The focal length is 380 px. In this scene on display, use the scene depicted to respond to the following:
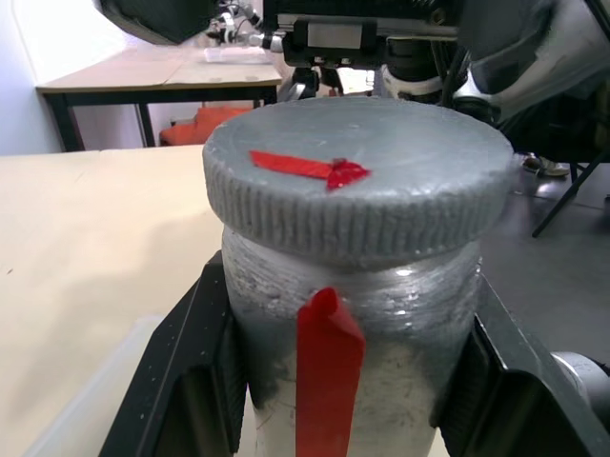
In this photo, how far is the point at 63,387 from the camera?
0.836ft

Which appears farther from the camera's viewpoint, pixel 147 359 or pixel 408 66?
pixel 408 66

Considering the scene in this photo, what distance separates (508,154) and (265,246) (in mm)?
43

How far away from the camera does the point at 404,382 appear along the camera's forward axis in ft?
0.201

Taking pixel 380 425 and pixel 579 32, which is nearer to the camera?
pixel 380 425

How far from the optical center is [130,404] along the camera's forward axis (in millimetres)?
57

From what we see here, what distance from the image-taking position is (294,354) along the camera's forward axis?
0.200 ft

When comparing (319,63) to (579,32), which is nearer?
(319,63)

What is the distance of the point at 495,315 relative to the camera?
0.215ft

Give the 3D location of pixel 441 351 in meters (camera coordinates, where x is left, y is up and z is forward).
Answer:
(-0.022, -0.021, 0.061)

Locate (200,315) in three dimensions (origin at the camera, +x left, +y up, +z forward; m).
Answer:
(0.018, -0.016, 0.065)

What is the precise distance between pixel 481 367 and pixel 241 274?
0.138ft

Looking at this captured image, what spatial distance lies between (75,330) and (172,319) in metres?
0.293

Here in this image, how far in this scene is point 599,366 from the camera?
0.322m

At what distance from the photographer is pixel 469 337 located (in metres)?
0.064

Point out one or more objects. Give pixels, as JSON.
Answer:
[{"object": "red tape strip", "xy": [327, 367]}]

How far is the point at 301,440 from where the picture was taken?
0.219 ft

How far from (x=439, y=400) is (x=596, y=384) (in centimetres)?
33.0
